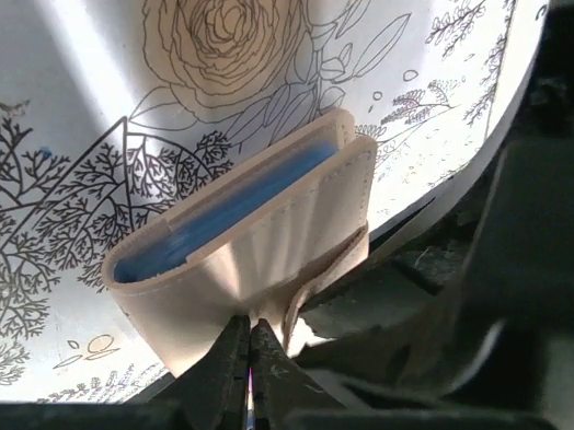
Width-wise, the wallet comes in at 77 millimeters.
